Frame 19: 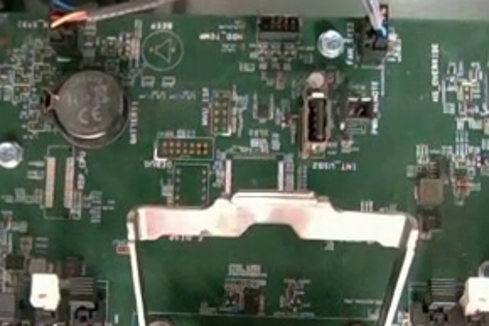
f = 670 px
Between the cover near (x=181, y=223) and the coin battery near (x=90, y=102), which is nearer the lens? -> The cover.
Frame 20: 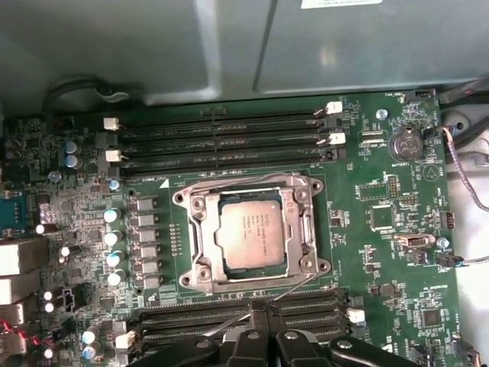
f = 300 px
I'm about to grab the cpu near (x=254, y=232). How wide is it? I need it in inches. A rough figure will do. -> 2 inches.
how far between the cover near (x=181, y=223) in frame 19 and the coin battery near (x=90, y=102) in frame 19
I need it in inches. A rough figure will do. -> 3 inches.
